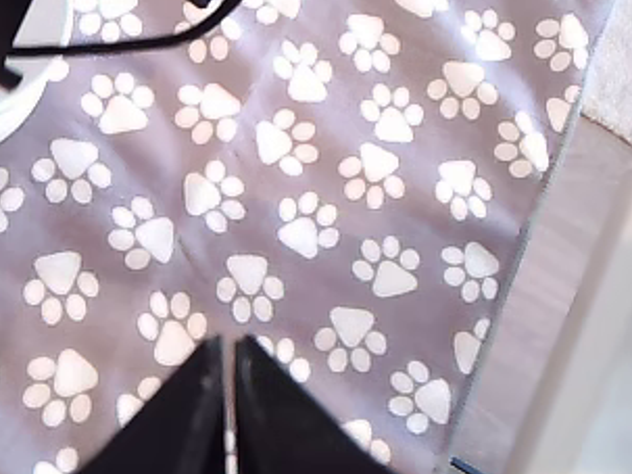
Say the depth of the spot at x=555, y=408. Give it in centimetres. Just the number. 48.5
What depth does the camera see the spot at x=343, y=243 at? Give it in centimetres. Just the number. 46.5
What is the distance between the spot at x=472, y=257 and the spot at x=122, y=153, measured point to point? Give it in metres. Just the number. 0.184
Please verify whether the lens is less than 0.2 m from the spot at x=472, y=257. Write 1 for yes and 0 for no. 0
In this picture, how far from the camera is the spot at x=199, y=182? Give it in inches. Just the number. 17.5
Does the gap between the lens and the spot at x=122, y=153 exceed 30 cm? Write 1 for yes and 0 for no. 1
